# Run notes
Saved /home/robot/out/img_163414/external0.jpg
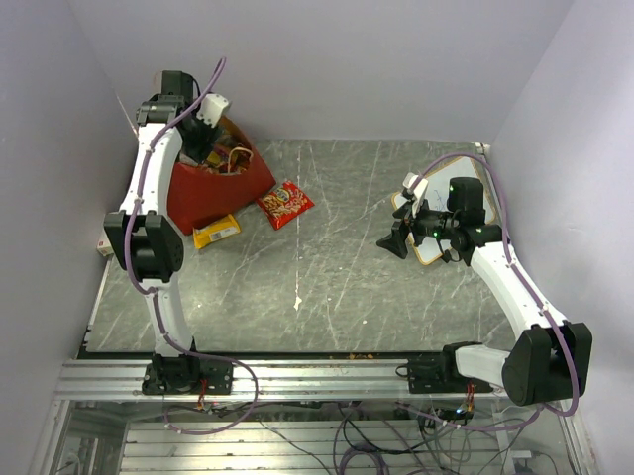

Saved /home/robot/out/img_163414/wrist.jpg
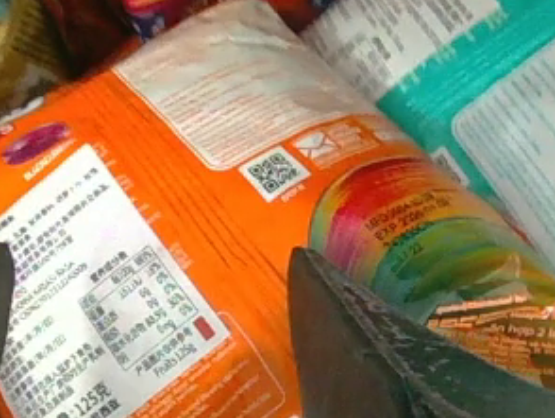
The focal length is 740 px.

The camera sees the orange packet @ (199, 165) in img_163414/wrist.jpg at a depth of 18.1 centimeters.
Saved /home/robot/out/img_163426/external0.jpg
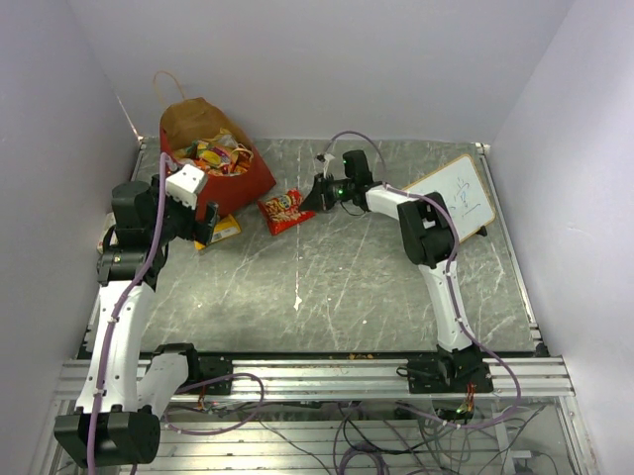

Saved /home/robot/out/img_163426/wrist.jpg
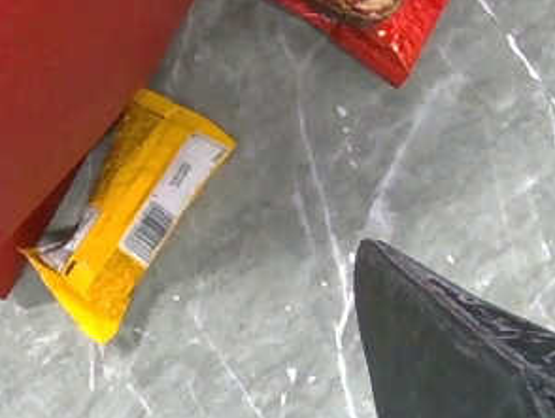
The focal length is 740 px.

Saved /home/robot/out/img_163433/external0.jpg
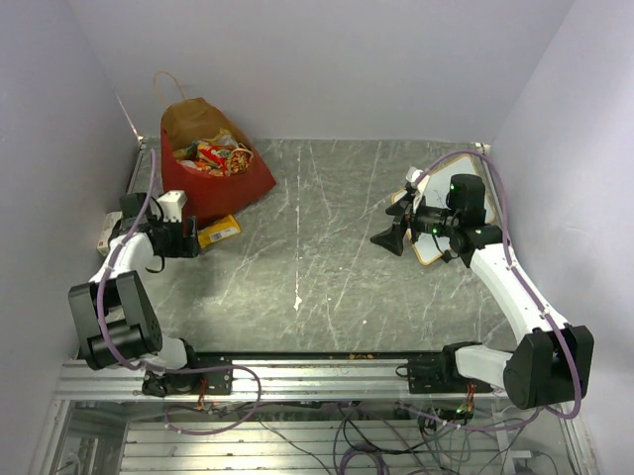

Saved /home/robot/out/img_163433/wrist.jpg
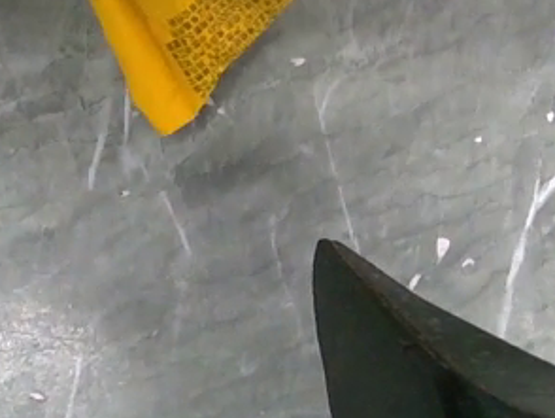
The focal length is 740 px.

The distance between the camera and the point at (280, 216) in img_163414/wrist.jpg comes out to 17.1 centimeters.
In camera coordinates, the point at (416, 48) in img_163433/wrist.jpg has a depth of 21.0 centimeters.
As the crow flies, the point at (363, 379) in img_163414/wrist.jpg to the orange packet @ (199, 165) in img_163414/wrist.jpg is 9.3 centimeters.
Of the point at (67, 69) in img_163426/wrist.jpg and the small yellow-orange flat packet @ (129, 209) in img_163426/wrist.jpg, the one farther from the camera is the small yellow-orange flat packet @ (129, 209) in img_163426/wrist.jpg.
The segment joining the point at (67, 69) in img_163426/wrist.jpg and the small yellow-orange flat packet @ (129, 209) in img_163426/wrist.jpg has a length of 13.7 centimeters.
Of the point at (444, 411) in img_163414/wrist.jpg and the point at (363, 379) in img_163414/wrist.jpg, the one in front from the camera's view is the point at (444, 411) in img_163414/wrist.jpg.
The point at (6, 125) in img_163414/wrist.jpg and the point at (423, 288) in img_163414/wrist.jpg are 12.1 centimeters apart.
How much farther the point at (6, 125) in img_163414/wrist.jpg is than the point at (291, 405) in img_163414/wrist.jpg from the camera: 4.4 centimeters.
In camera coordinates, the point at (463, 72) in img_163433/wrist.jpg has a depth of 21.5 centimeters.
